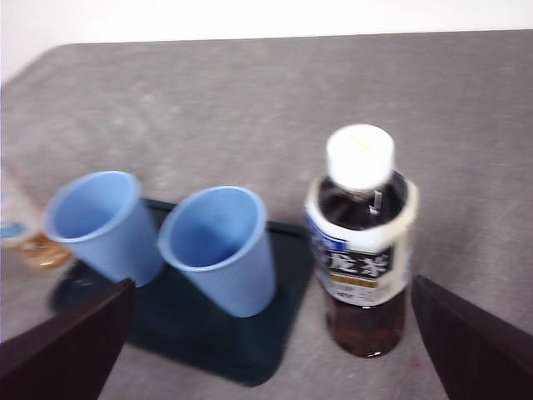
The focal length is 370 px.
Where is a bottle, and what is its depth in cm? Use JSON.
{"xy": [361, 207], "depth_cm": 19.1}
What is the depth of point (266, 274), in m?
0.320
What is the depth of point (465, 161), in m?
0.427
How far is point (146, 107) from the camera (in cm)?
63.7
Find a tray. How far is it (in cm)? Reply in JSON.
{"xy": [176, 324], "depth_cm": 35.7}
